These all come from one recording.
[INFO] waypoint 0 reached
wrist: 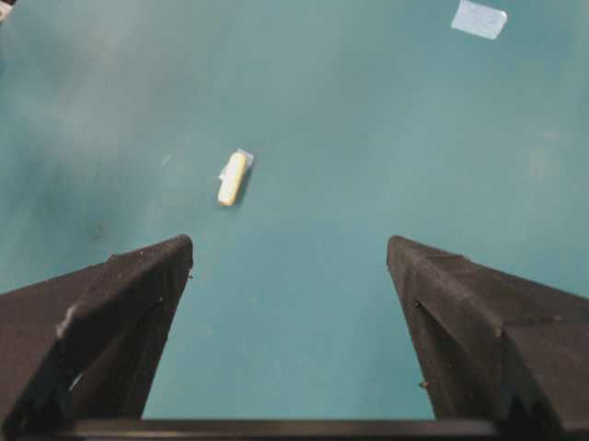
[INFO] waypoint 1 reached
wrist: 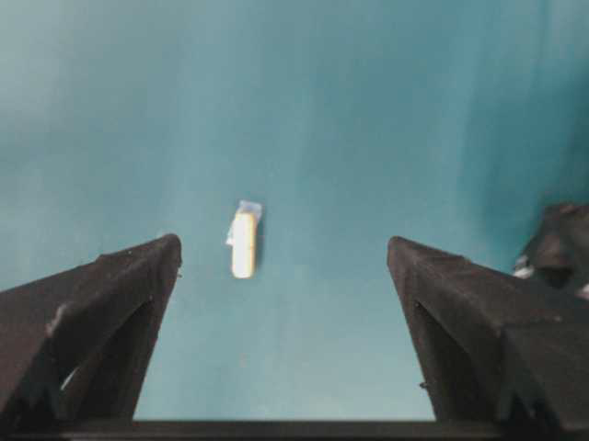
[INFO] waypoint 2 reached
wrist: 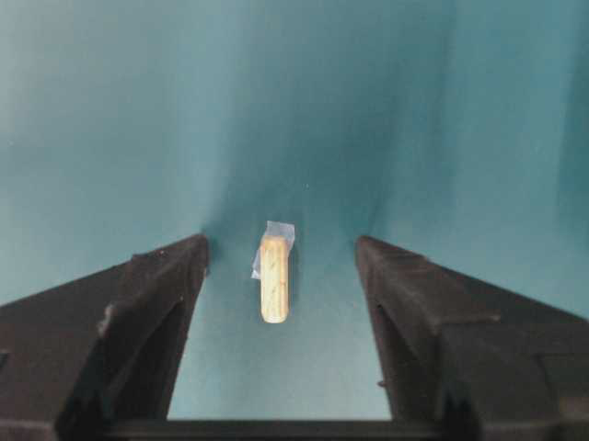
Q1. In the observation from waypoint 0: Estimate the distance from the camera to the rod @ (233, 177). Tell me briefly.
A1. Looks like 0.287 m.

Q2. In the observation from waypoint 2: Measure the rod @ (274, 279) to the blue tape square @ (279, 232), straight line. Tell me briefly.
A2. Best guess: 0.014 m.

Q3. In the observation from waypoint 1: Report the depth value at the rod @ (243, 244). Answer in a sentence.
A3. It's about 0.234 m away.

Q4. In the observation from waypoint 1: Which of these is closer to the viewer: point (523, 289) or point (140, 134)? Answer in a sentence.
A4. Point (523, 289) is nearer.

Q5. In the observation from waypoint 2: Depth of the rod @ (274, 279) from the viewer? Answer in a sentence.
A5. The rod @ (274, 279) sits about 0.178 m away.

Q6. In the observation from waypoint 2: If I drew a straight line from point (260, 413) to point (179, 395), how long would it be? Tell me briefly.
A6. Best guess: 0.027 m.

